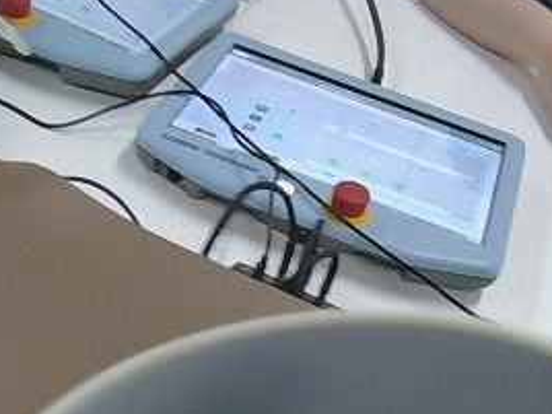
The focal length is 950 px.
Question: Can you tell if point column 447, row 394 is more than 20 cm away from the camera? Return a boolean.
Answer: False

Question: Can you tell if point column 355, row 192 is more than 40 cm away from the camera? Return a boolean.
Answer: True

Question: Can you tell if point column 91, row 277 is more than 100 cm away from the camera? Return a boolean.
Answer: False

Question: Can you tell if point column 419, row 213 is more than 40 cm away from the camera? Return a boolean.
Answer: True

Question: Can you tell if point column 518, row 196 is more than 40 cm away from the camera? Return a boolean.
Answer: True

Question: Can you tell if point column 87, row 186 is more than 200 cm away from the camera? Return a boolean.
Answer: False

